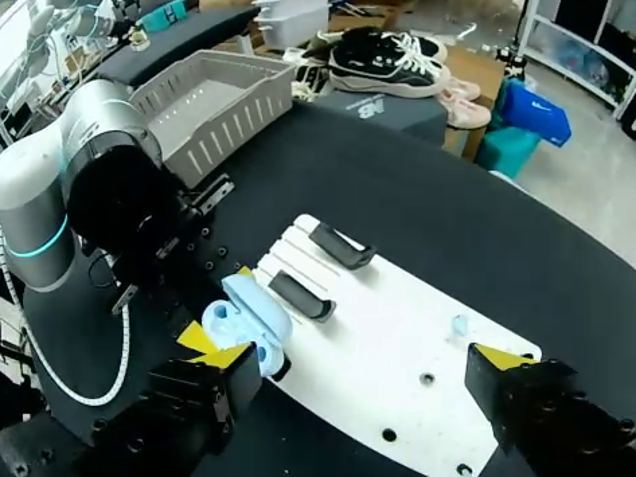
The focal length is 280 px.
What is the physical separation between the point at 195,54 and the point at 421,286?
65.7cm

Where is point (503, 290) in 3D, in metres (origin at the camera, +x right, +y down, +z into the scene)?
(0.188, 0.054, 0.242)

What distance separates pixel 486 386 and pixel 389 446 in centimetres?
17.3

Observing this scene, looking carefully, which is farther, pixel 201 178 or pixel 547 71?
pixel 547 71

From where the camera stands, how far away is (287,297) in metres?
0.248

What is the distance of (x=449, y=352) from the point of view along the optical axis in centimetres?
21.9

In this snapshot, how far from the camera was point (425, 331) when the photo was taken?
0.765 ft

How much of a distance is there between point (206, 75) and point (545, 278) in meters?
0.748

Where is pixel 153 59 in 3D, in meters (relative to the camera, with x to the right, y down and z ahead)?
(-0.703, -0.713, 0.845)

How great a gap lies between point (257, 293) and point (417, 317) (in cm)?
16.2

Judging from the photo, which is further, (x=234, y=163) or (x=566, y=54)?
(x=566, y=54)

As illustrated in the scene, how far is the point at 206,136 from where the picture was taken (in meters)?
0.343

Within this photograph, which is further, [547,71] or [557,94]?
[547,71]

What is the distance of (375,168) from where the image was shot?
34.4cm

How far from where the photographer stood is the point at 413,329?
23.6 cm

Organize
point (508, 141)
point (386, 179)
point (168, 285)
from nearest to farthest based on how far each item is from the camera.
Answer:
point (168, 285)
point (386, 179)
point (508, 141)

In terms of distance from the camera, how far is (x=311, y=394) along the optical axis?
0.224m

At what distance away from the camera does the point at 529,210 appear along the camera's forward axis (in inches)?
11.06

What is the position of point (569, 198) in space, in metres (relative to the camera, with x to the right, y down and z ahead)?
(1.328, -0.231, 1.067)

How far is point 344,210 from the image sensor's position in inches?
12.58

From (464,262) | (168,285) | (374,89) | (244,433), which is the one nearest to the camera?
(168,285)

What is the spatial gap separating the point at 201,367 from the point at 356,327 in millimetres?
187
